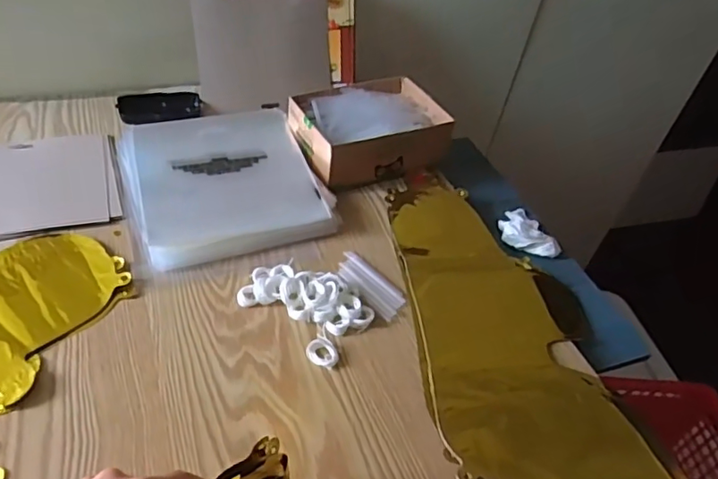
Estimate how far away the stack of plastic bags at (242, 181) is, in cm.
67.8
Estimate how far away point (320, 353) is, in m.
0.518
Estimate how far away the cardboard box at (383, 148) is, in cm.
73.9
